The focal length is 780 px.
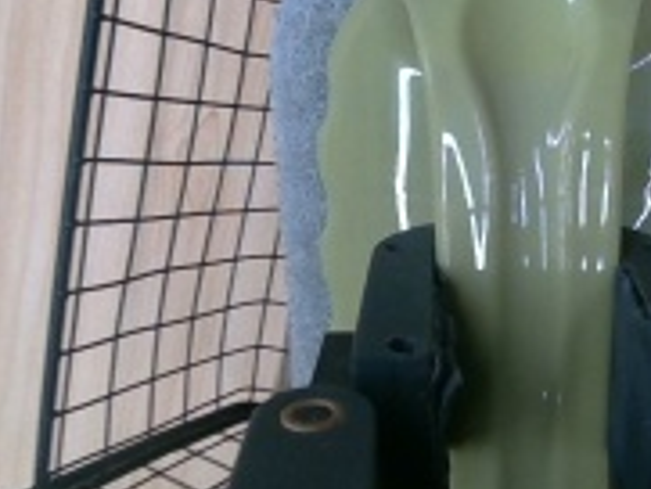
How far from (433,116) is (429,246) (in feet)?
0.051

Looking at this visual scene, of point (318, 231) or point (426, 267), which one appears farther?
point (318, 231)

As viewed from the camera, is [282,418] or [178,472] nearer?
[282,418]

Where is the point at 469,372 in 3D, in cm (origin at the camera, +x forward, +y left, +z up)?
(9.0, -1.7, -1.5)

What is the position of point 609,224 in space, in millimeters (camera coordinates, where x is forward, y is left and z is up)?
(85, -32, 2)

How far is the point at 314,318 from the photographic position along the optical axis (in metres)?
0.132

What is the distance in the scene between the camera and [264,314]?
0.757ft

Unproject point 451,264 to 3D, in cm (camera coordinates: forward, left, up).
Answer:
(9.0, -1.5, -0.2)

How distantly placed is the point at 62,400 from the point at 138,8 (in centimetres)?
12.8

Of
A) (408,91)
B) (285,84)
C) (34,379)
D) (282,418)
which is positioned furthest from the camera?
(34,379)

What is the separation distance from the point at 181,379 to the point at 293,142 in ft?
0.473

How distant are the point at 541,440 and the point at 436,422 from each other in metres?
0.018

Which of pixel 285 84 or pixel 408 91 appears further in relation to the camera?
pixel 285 84

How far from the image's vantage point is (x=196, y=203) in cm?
23.9

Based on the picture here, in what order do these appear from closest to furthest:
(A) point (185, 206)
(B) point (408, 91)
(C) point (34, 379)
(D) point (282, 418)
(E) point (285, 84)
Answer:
(D) point (282, 418), (B) point (408, 91), (E) point (285, 84), (A) point (185, 206), (C) point (34, 379)

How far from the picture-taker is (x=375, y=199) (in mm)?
106

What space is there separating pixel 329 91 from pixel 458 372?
4.5cm

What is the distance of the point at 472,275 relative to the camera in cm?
8.8

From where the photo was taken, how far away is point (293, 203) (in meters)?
0.129

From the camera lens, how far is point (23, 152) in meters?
0.278

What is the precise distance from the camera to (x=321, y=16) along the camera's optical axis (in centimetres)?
11.6

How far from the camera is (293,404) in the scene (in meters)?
0.075

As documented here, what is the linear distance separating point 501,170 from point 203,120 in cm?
16.0
